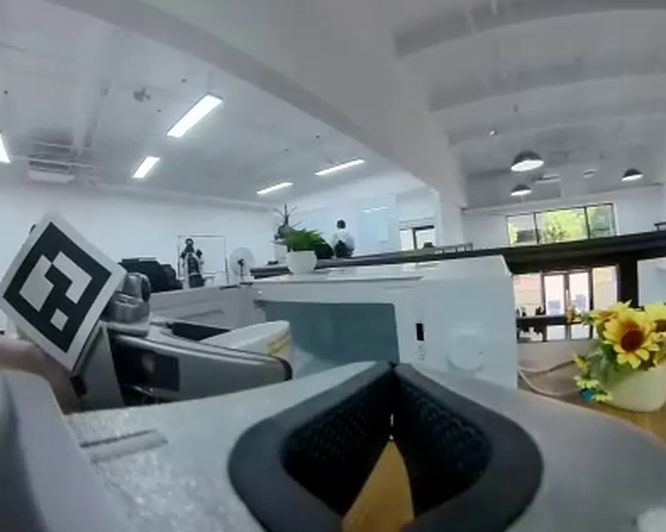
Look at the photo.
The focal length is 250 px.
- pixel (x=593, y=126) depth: 2.90 metres
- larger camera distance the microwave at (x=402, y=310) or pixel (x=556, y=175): pixel (x=556, y=175)
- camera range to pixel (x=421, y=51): 2.53 metres
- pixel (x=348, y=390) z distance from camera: 0.09 metres
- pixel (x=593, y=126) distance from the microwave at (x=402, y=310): 6.14 metres
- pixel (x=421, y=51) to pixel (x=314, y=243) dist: 3.54 metres
